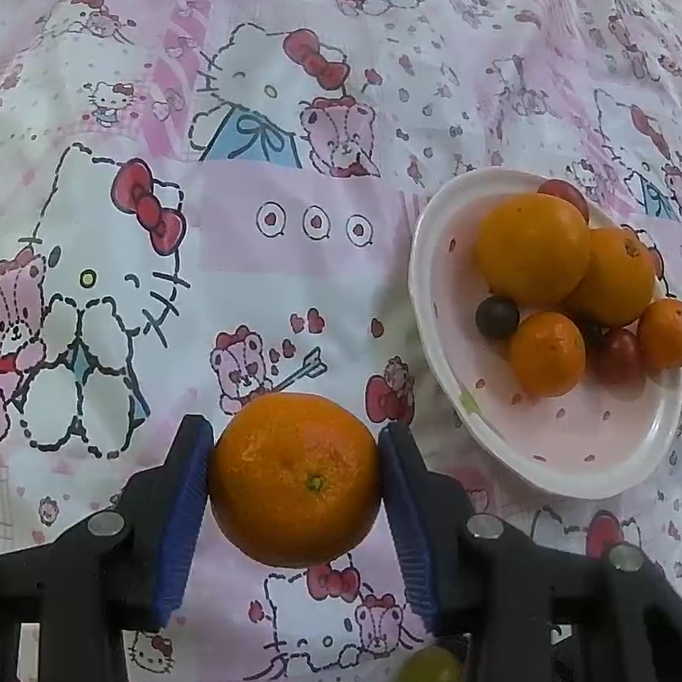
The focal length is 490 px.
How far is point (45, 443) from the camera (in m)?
0.17
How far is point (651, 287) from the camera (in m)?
0.23
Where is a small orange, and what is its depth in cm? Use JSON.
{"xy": [292, 489], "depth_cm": 10.0}
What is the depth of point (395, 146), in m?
0.27
